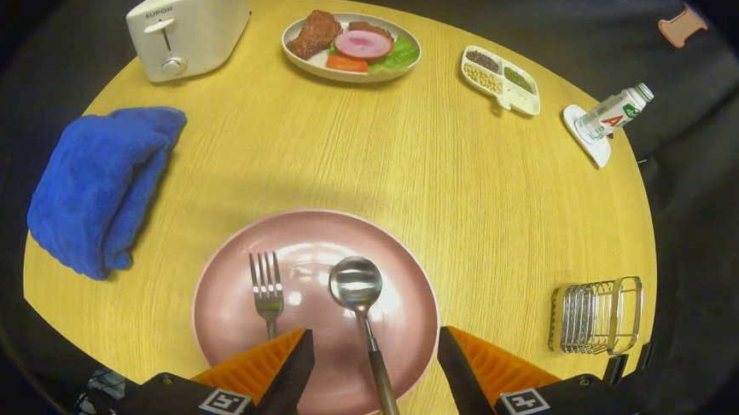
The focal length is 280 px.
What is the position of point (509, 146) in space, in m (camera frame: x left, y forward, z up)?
(-0.197, 0.345, 0.101)

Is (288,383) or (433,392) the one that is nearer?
(288,383)

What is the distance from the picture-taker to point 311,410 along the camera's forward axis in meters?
0.170

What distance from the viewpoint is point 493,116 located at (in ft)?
1.190

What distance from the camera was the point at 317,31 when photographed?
12.29 inches

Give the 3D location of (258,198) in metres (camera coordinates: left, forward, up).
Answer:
(0.107, 0.252, 0.011)

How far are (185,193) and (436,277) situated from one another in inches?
10.78

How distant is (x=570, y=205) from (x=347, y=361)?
38.4cm

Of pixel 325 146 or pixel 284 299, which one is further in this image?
pixel 325 146

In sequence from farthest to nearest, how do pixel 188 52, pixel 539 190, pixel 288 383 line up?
pixel 539 190 → pixel 188 52 → pixel 288 383

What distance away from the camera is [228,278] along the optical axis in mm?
205

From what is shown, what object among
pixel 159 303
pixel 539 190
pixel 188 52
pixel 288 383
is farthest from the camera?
pixel 539 190

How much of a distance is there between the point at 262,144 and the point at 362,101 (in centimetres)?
13.7

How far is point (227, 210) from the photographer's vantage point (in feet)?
0.788

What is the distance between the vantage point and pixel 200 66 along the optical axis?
0.248 metres

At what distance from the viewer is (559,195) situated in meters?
0.335

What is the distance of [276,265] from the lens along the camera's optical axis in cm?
21.8

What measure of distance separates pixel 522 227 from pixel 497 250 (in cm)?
5.5

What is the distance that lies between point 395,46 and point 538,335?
1.638 ft

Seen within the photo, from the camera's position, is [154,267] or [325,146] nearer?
[154,267]

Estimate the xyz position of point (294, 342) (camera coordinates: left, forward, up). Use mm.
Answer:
(39, 122, -79)

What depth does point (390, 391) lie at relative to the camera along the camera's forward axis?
173 mm
